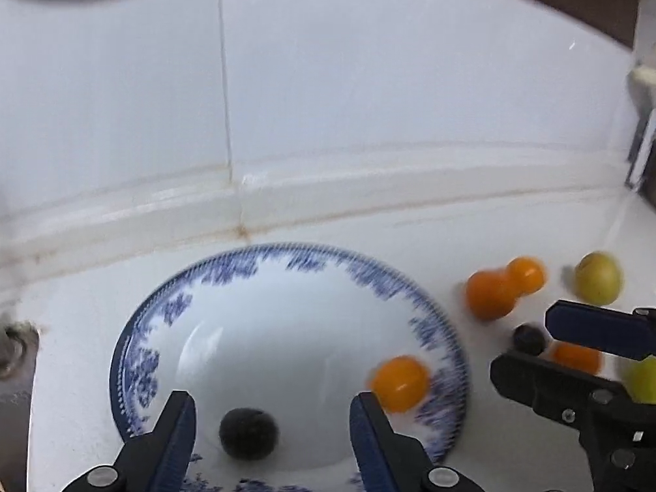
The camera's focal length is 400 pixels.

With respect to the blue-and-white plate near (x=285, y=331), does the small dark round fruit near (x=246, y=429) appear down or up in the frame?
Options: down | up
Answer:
down
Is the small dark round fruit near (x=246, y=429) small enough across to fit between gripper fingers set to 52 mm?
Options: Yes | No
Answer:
Yes
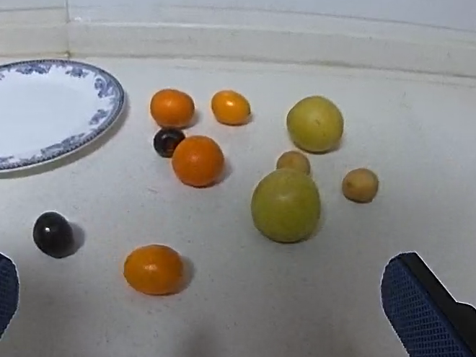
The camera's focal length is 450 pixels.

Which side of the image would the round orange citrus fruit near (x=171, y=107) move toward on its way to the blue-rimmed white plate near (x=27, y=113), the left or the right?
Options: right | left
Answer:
left
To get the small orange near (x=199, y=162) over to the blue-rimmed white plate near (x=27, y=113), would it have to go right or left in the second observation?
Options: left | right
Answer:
left
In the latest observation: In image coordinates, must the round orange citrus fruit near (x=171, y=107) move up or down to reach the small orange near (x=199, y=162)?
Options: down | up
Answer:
down
